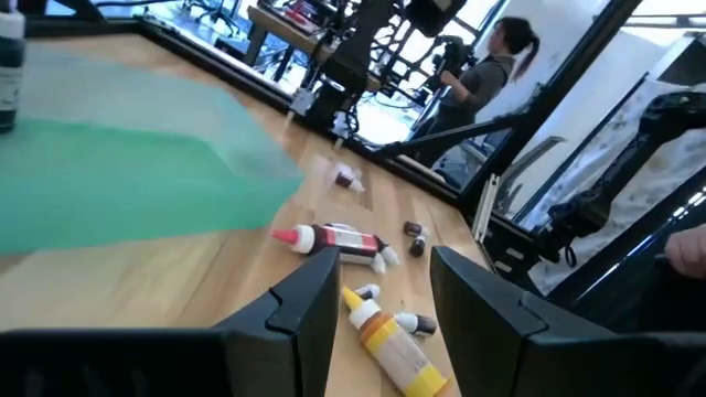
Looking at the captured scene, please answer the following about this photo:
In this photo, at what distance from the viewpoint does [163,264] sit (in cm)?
27.8

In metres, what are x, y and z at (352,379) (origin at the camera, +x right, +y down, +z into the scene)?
(-0.002, 0.141, 0.281)

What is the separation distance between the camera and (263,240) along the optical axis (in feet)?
1.189

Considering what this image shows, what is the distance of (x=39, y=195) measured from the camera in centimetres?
20.4

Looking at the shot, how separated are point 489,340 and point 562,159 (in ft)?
9.818

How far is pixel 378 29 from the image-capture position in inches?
25.06

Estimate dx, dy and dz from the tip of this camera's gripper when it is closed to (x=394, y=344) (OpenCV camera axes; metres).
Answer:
(0.022, 0.100, 0.187)

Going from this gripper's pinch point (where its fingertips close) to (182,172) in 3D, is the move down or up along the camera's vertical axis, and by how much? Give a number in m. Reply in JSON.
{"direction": "up", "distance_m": 0.050}

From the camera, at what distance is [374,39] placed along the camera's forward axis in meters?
0.643

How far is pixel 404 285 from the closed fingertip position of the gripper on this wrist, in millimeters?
339

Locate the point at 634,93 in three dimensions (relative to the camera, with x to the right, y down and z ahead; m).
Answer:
(1.899, -0.738, 2.399)

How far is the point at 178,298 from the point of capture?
0.260 metres

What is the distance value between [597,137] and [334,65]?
2.581 meters

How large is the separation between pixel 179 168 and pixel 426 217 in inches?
16.82

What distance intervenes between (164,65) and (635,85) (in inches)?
115.71

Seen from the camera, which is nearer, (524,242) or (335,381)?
(335,381)

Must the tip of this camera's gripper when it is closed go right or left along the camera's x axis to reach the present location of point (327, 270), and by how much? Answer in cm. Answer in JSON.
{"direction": "left", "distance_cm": 1.7}

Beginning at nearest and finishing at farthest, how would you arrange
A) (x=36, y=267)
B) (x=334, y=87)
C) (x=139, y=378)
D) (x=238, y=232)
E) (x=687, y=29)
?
(x=139, y=378)
(x=36, y=267)
(x=238, y=232)
(x=334, y=87)
(x=687, y=29)

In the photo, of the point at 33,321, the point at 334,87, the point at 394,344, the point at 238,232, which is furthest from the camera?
the point at 334,87

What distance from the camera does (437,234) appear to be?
0.620 metres

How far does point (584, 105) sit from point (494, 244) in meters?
2.391

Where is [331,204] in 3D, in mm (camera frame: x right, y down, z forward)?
(-33, 4, 503)

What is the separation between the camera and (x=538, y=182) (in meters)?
2.595

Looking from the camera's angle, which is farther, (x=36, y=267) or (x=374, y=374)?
(x=374, y=374)

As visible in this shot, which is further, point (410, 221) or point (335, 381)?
point (410, 221)

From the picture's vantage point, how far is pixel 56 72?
15.08 inches

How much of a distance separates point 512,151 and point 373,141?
0.933ft
